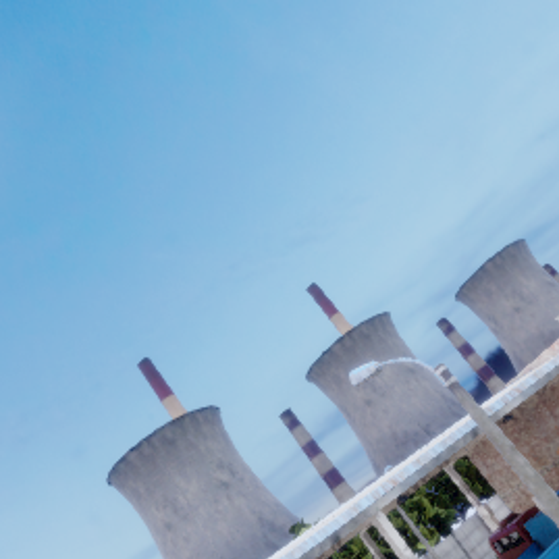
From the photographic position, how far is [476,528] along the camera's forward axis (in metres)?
49.6

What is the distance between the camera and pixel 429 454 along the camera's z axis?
2137 cm

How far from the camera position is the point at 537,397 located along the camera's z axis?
31.2 metres

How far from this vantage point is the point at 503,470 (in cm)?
3459

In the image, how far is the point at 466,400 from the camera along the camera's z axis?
1223cm

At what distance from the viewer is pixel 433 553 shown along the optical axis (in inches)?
1795

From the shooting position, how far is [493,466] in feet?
115

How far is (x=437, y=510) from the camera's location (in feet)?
173
